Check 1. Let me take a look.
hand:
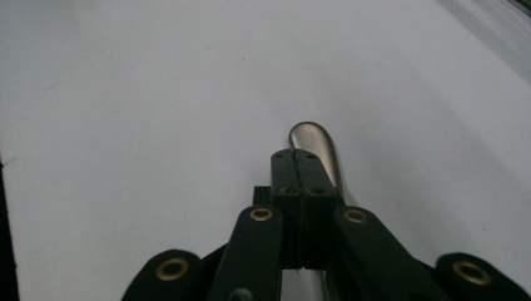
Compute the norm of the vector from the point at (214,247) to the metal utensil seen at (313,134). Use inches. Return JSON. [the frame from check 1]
{"value_in": 2.4}

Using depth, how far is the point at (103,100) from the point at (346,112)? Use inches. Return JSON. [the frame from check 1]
{"value_in": 4.8}

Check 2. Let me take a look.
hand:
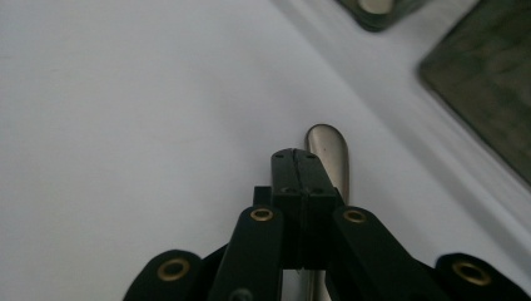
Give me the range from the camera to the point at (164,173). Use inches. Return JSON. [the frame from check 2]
{"value_in": 4.2}

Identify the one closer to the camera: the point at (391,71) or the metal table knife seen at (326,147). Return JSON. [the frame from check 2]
{"value": "metal table knife seen at (326,147)"}

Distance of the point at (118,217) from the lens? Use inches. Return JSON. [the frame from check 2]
{"value_in": 4.0}

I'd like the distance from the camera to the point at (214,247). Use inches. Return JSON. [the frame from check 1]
{"value_in": 4.2}

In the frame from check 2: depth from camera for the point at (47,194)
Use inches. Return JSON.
{"value_in": 4.0}

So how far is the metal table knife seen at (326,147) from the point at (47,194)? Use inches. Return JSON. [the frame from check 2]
{"value_in": 4.1}

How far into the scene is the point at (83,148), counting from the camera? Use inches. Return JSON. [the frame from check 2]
{"value_in": 4.3}

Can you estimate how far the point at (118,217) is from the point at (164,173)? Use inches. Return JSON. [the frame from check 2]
{"value_in": 0.9}

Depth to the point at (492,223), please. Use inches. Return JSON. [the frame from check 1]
{"value_in": 4.0}

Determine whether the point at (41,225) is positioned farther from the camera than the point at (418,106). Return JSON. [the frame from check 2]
{"value": false}

